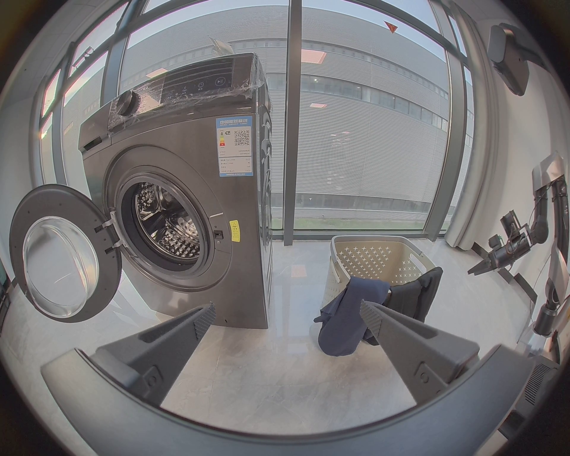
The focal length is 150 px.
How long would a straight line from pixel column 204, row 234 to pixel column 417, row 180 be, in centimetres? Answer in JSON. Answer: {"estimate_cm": 161.2}
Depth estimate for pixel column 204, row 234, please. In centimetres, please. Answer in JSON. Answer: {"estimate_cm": 34.6}
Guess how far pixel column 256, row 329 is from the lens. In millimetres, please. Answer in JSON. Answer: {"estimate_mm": 573}
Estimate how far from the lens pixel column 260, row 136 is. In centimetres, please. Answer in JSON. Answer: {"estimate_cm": 27.1}
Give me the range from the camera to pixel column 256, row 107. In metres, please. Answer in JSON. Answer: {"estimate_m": 0.228}
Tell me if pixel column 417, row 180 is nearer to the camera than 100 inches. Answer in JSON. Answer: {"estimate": true}
